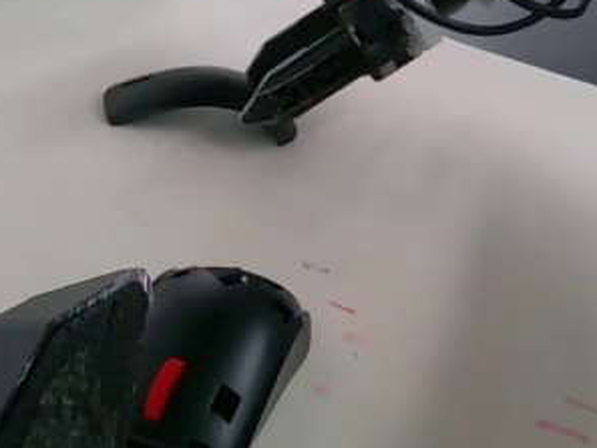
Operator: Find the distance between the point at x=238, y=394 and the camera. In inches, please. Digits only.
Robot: 9.6
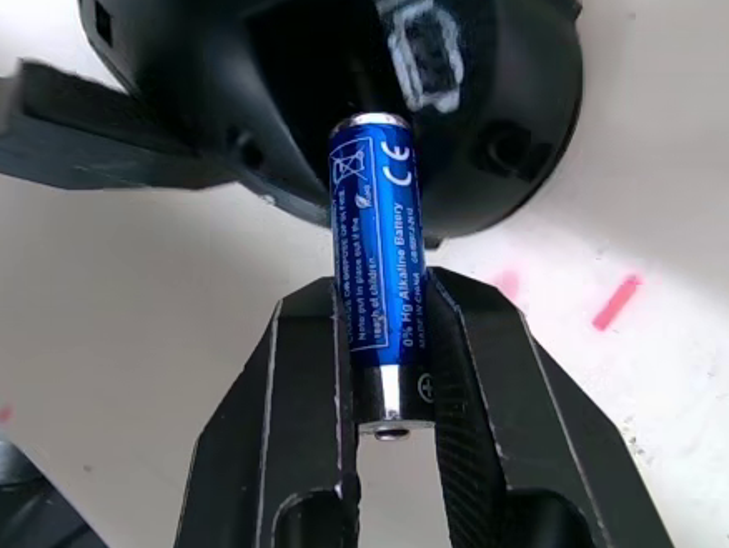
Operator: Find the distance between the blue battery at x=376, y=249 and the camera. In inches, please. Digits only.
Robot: 3.7
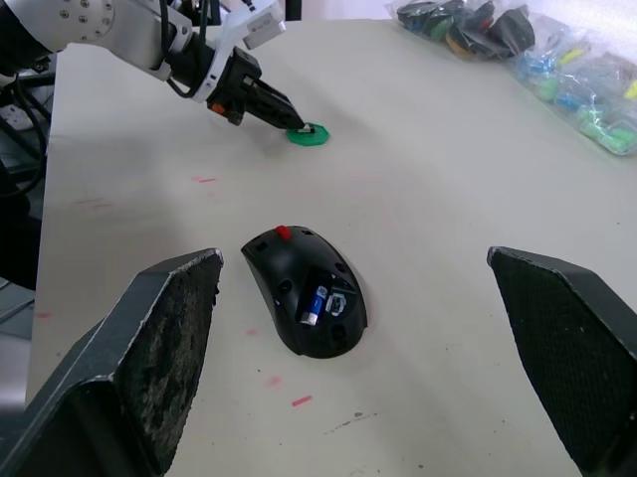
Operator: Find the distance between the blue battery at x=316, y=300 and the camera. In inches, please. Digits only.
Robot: 9.1
